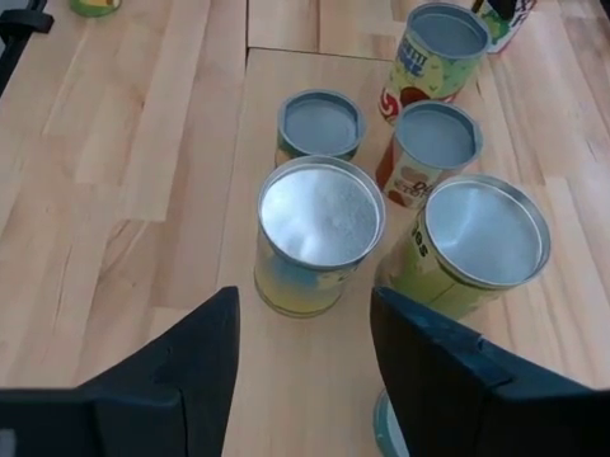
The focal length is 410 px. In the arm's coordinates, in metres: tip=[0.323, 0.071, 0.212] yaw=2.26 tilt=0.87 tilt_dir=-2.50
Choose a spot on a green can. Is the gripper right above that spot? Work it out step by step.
Green can: at (470, 251)
Going straight down, the gripper lands at: (275, 396)
Gap right in the image ~ 0.098 m
Gap up in the image ~ 0.059 m
Image right, in the arm's axes = (cos(yaw), sin(yaw)) = (cos(2.26), sin(2.26)) = (-0.636, 0.772)
Image up, in the arm's axes = (-sin(yaw), cos(yaw)) = (-0.772, -0.636)
Move = gap right * image right + gap up * image up = 0.098 * (-0.636, 0.772) + 0.059 * (-0.772, -0.636) = (-0.108, 0.038) m
New position = tip + move = (0.323, 0.071) + (-0.108, 0.038) = (0.215, 0.109) m
Length of the move = sqrt((-0.108)**2 + 0.038**2) = 0.114 m
Lined up (within 0.02 m)? 0.114 >= 0.02, so no
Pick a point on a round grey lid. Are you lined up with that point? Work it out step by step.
Round grey lid: at (320, 198)
Going straight down, the gripper lands at: (275, 396)
Gap right in the image ~ 0.020 m
Gap up in the image ~ 0.089 m
Image right, in the arm's axes = (cos(yaw), sin(yaw)) = (cos(2.26), sin(2.26)) = (-0.636, 0.772)
Image up, in the arm's axes = (-sin(yaw), cos(yaw)) = (-0.772, -0.636)
Move = gap right * image right + gap up * image up = 0.020 * (-0.636, 0.772) + 0.089 * (-0.772, -0.636) = (-0.081, -0.041) m
New position = tip + move = (0.323, 0.071) + (-0.081, -0.041) = (0.242, 0.030) m
Length of the move = sqrt((-0.081)**2 + (-0.041)**2) = 0.091 m
Lined up (within 0.02 m)? 0.091 >= 0.02, so no
